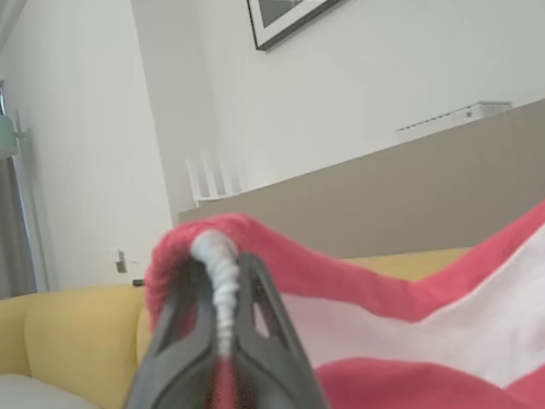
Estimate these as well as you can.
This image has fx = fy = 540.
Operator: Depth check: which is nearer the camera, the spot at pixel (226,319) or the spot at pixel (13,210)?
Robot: The spot at pixel (226,319)
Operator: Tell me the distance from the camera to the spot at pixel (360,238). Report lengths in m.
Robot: 1.179 m
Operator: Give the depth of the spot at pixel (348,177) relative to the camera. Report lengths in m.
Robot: 1.183 m
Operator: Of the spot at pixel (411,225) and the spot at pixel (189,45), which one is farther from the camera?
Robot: The spot at pixel (189,45)
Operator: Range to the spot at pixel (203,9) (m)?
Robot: 1.987 m
